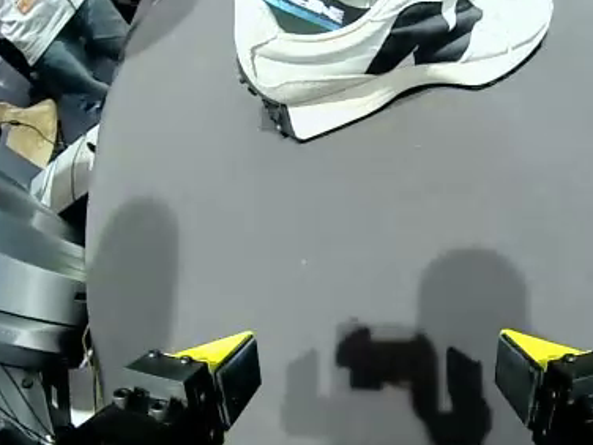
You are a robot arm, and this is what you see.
Measure how far the spot at pixel column 533, row 8 and the spot at pixel column 193, row 40 are from each other. In mm, please. No need to be exact. Just the number. 398
Camera-to-spot at pixel column 114, row 81 range (mm)? No need to be exact. Just the number. 432
dist the spot at pixel column 514, row 60 to the spot at pixel column 453, row 423 (mm)? No need to be exact. Just the number. 286
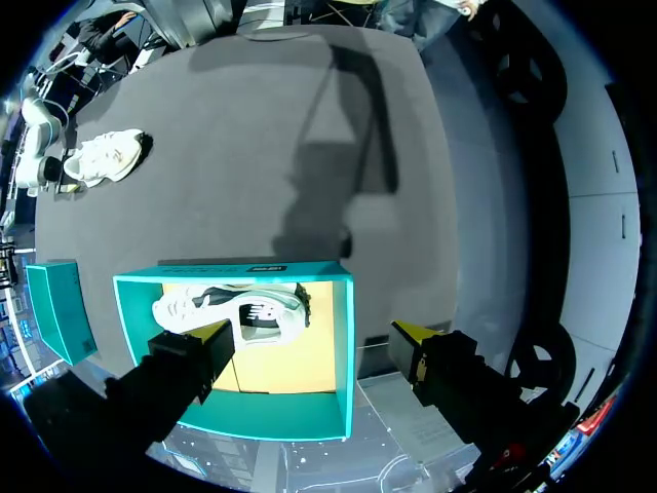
Measure how far the spot at pixel column 142, row 236 and the spot at pixel column 344, row 416 are from each other. In mm, please. No need to be exact. Just the number. 532
Camera-to-spot at pixel column 484, row 281 range (mm)? No need to be exact. Just the number. 944
dist the spot at pixel column 484, row 281 to the spot at pixel column 292, row 431 (mm)? No need to be exact. Just the number. 1168
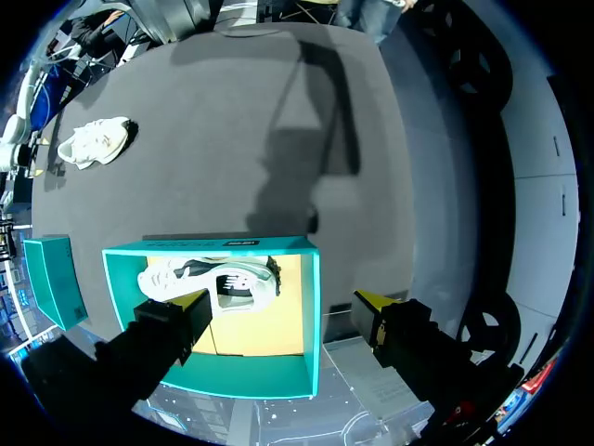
Measure how far the spot at pixel column 373, row 195 and the spot at pixel column 236, row 131 are from each other. In mm, please. No need to be exact. Just the number. 321
Camera-to-spot at pixel column 311, row 143 range (mm)? No need to be exact. Just the number. 380
dist the spot at pixel column 311, row 143 to the spot at pixel column 364, row 69 (mm)? No need to be exact. Just the number. 289
